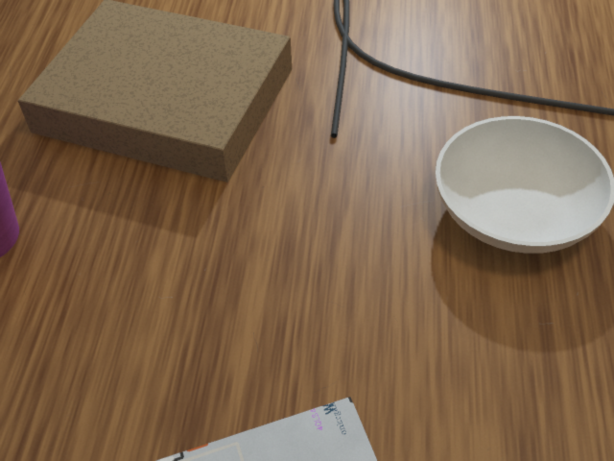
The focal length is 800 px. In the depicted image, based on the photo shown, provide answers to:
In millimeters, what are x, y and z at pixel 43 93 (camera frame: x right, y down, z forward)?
(-202, -105, 614)

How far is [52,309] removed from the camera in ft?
1.740

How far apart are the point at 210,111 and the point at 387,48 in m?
0.184

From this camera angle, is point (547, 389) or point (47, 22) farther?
point (47, 22)

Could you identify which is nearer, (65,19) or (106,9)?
(106,9)

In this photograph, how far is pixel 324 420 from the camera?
1.556 ft

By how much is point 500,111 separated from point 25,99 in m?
0.369

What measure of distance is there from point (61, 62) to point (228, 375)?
0.301 meters

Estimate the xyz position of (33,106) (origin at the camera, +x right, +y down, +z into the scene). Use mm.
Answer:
(-208, -94, 609)

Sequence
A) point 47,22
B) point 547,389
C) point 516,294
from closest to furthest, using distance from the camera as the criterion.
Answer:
1. point 547,389
2. point 516,294
3. point 47,22

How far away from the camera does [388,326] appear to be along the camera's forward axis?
0.514m

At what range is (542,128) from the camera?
22.92 inches

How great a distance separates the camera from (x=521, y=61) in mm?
674

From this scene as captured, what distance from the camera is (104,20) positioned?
67.0 centimetres

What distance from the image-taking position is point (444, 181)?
0.564 m

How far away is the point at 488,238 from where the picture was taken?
1.701 feet

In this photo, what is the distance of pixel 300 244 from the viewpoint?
21.98 inches

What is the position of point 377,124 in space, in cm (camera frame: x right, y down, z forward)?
(5.6, -8.4, 63.2)

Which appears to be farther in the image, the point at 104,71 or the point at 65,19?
the point at 65,19

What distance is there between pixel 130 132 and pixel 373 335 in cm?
23.6

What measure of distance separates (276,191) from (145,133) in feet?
0.344

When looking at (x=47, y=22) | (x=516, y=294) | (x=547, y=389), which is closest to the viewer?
(x=547, y=389)

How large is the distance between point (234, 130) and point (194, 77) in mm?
69
